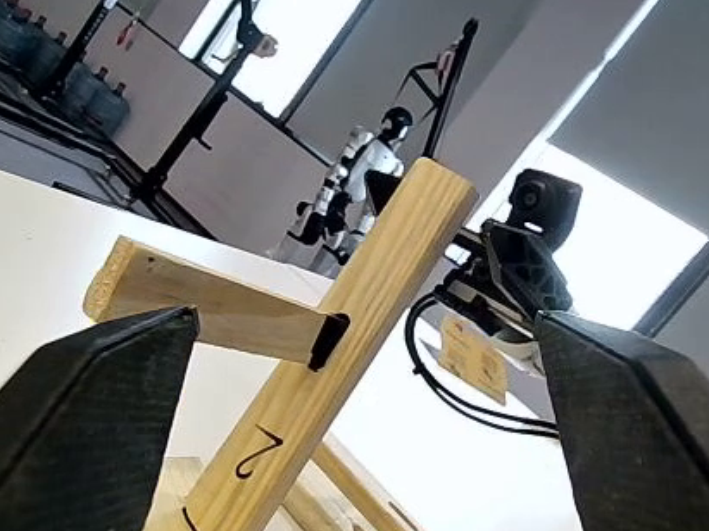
Find the distance between the spot at pixel (642, 387) and the standing leg at (344, 347).
Answer: approximately 17.5 centimeters
Is the standing leg at (344, 347) nearer to the point the photo was taken from than the spot at pixel (642, 387)?
Answer: nope
What distance separates the spot at pixel (168, 362) from the camera?
Answer: approximately 8.9 centimeters
